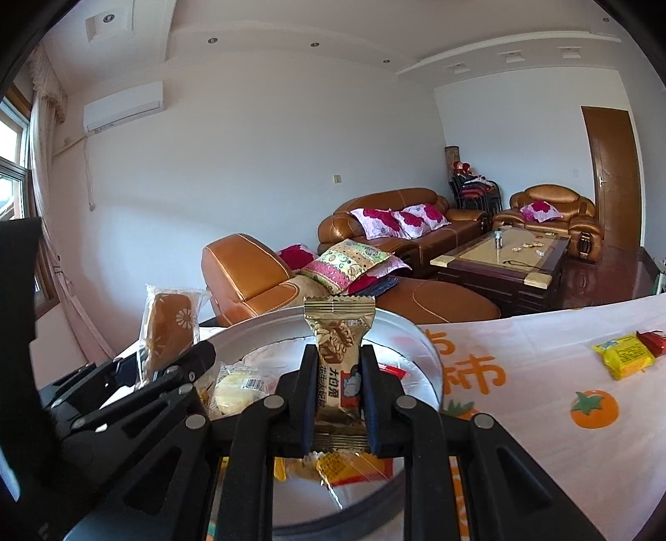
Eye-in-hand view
In terms of distance from the camera, by what margin does the point at (x=399, y=177) exceed the point at (x=154, y=264)? (Unit: meters) 1.4 m
i need the depth for the point at (x=421, y=208)
(Unit: meters) 2.8 m
Could you estimate how far the point at (x=504, y=143) is from the camera? (Unit: meters) 3.0 m
Work out how far the point at (x=486, y=176) is from the camera's viewpoint. (Unit: meters) 3.5 m
For this image, determine the depth of the point at (x=339, y=68). (Unit: meters) 2.6 m
How far does the camera sit from the point at (x=218, y=406)? (Unit: meters) 0.2 m
What is the Euclidean distance between the point at (x=504, y=143) and the point at (x=218, y=406)? (Unit: meters) 4.5 m
